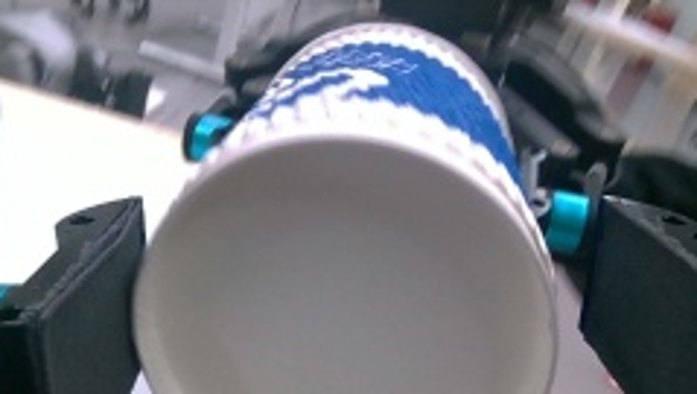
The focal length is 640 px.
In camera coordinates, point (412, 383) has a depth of 0.08 m.
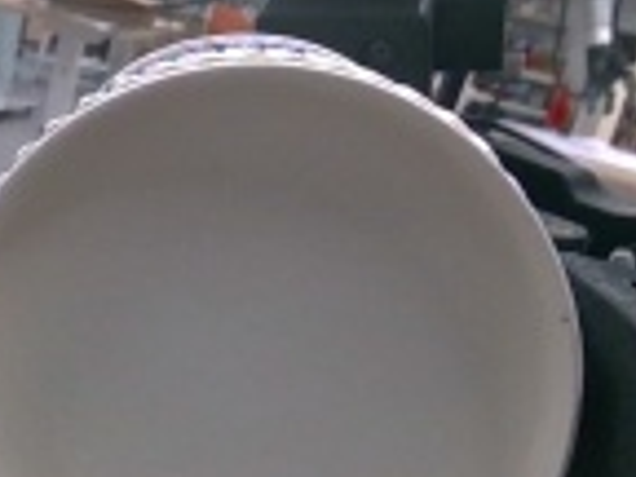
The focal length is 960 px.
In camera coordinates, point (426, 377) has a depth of 0.09 m.
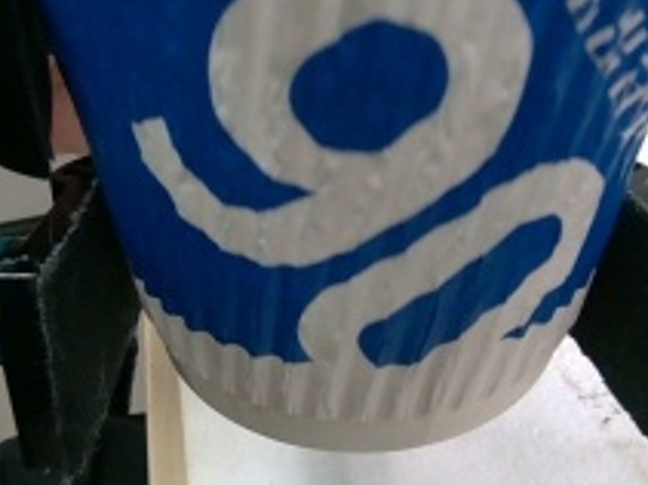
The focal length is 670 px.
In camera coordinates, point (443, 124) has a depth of 0.06 m.
